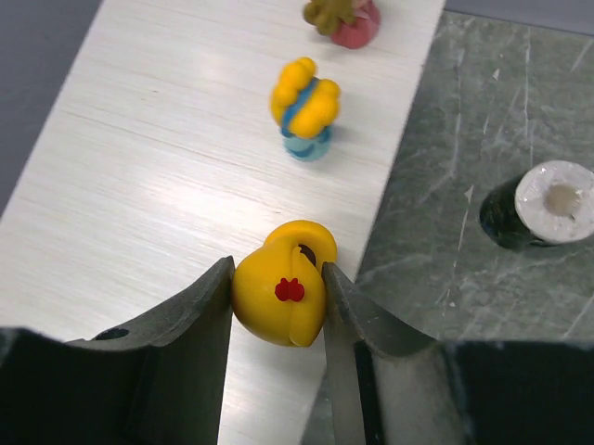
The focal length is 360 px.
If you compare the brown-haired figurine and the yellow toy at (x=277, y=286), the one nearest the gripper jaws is the yellow toy.
